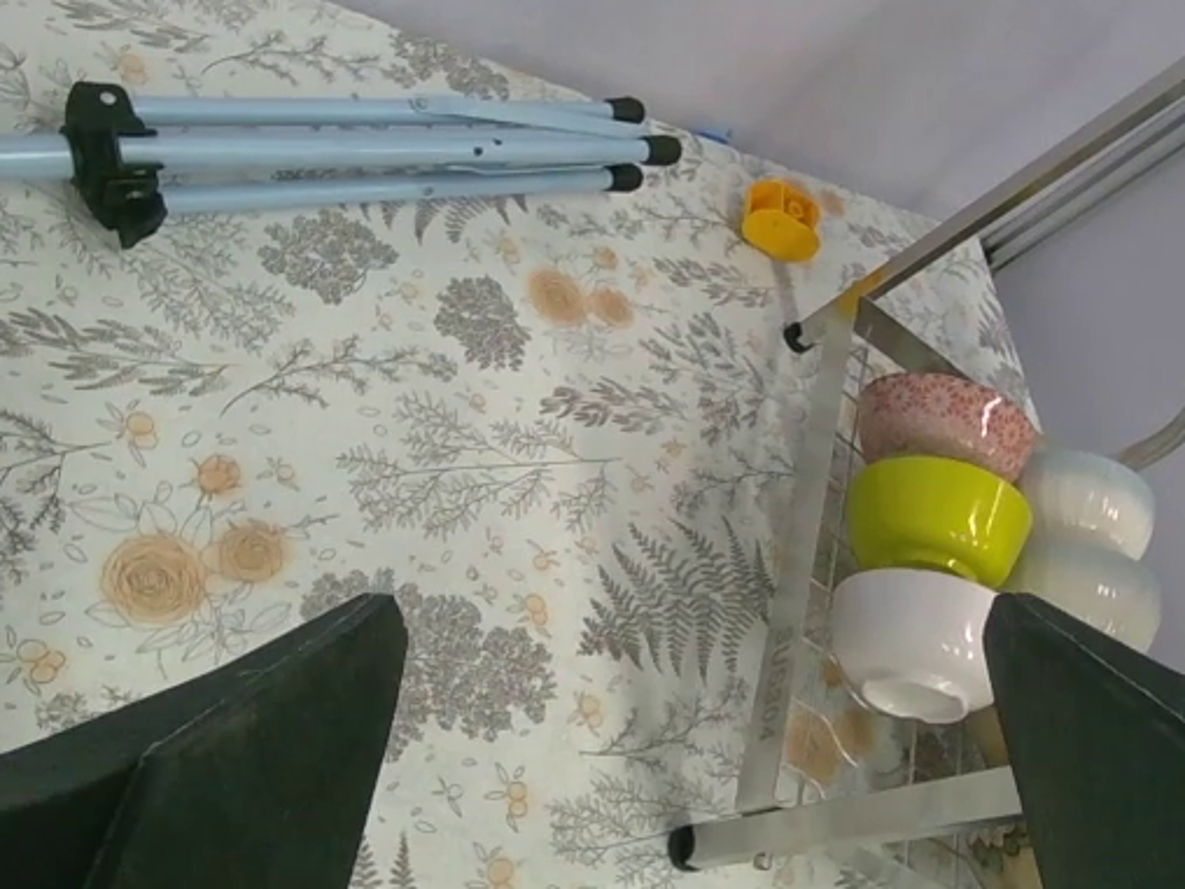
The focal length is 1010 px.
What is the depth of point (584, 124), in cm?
59.6
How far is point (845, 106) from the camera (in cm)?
79.0
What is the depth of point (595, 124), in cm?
60.1
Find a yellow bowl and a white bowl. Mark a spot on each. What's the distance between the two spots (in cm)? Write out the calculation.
Yellow bowl: at (938, 516), depth: about 56.9 cm
White bowl: at (910, 614), depth: about 53.5 cm
Offset in the image plane: about 5.6 cm
Depth offset = 56.9 - 53.5 = 3.4 cm
Straight-line distance = sqrt(offset in the image plane^2 + depth offset^2) = sqrt(5.6^2 + 3.4^2) = 6.6 cm
